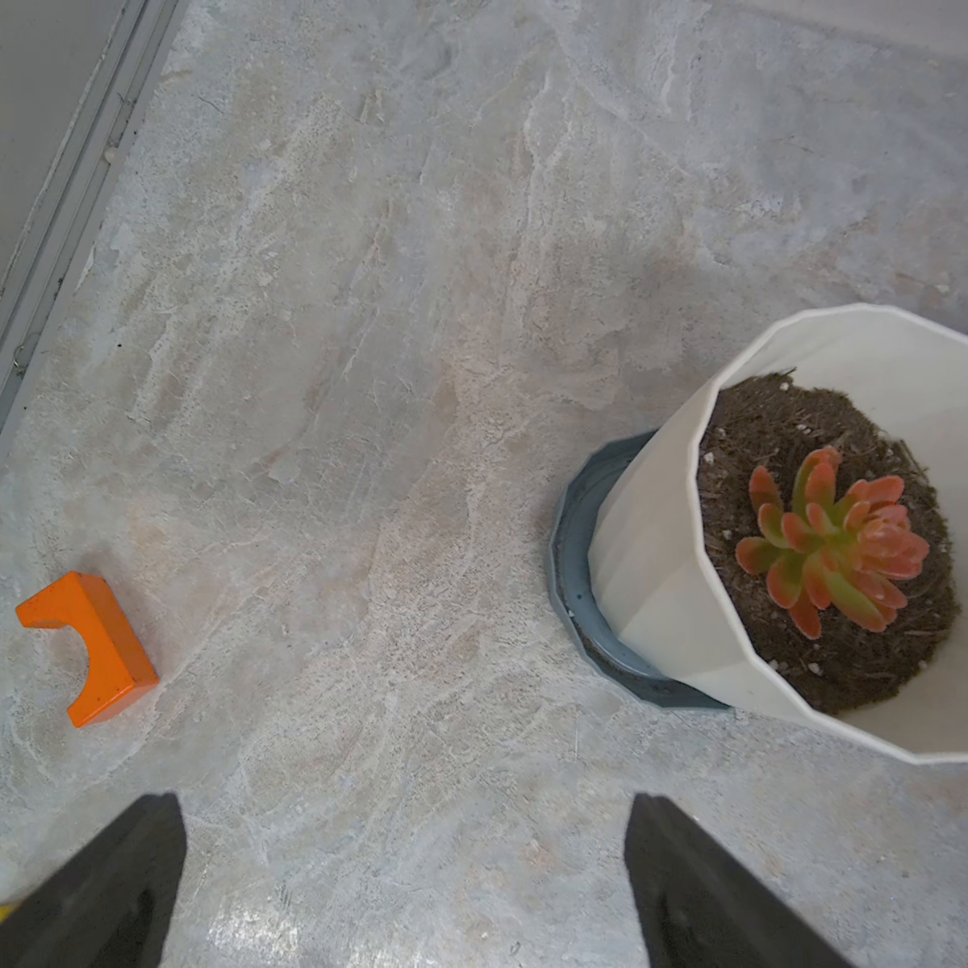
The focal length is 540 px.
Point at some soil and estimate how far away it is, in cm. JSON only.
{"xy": [774, 418], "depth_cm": 22.0}
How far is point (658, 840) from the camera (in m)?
0.081
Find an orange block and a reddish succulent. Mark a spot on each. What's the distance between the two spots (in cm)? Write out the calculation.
Orange block: pixel (75, 602), depth ~ 24.9 cm
Reddish succulent: pixel (833, 549), depth ~ 19.5 cm
Difference in the image plane ~ 30.8 cm
Depth difference = 24.9 - 19.5 = 5.4 cm
Distance = sqrt(difference in the image plane**2 + depth difference**2) = sqrt(30.8**2 + 5.4**2) = 31.3 cm
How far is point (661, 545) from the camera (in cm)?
18.7
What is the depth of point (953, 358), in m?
0.191
